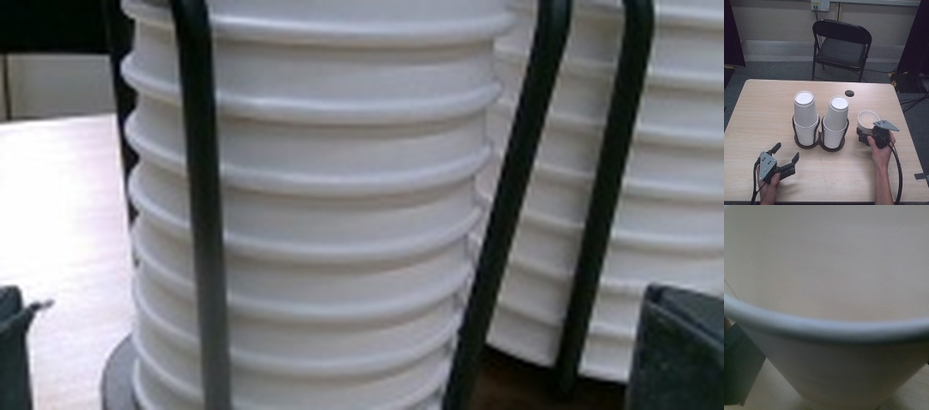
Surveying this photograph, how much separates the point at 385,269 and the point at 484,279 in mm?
36

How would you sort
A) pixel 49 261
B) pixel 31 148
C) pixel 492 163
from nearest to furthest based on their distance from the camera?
pixel 492 163 < pixel 49 261 < pixel 31 148

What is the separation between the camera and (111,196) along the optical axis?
38.5 cm

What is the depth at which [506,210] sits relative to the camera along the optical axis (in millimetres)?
194

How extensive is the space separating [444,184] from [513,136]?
26 millimetres

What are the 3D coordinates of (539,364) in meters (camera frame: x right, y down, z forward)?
(0.052, 0.047, 0.240)

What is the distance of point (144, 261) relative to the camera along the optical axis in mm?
184

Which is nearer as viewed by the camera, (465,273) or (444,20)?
(444,20)

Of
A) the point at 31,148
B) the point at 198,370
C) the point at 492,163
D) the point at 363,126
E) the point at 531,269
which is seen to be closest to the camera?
the point at 363,126

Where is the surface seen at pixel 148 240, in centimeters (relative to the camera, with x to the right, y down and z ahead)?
(-5.0, 0.8, 18.3)

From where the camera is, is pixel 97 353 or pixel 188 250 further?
pixel 97 353

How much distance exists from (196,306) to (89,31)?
94.1 cm

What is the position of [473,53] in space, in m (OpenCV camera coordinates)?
(0.022, -0.030, 0.169)

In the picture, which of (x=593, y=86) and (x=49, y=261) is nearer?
(x=593, y=86)

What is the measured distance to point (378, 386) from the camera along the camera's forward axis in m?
0.185

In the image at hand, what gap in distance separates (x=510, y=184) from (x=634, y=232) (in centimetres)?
4.6

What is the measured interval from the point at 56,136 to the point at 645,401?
1.432 ft

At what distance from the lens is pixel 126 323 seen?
0.267 meters

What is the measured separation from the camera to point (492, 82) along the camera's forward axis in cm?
18.1

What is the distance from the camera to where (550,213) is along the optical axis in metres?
0.224

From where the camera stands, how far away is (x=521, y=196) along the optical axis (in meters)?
0.193

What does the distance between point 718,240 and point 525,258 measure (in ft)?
0.159

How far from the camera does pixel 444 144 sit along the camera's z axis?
0.171m
